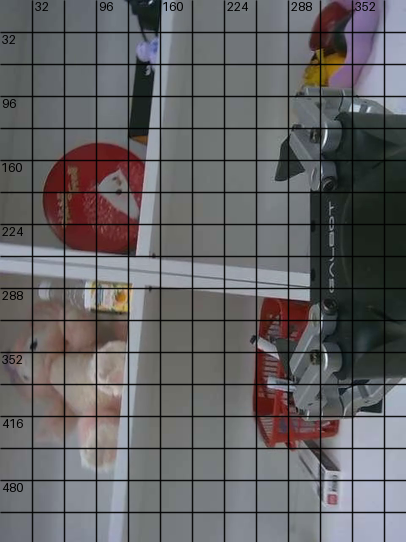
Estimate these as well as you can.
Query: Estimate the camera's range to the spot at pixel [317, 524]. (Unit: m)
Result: Approximately 0.592 m
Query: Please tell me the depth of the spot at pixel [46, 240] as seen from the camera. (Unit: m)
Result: Approximately 0.689 m
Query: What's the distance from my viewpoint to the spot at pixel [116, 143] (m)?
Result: Approximately 0.698 m
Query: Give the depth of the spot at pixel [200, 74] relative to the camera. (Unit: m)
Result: Approximately 0.708 m
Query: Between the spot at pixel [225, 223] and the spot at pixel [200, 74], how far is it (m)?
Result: Approximately 0.325 m
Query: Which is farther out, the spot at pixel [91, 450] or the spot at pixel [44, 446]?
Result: The spot at pixel [44, 446]
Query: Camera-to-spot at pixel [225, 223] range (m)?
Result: Approximately 0.711 m
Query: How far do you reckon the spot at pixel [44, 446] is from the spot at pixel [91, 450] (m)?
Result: Approximately 0.299 m
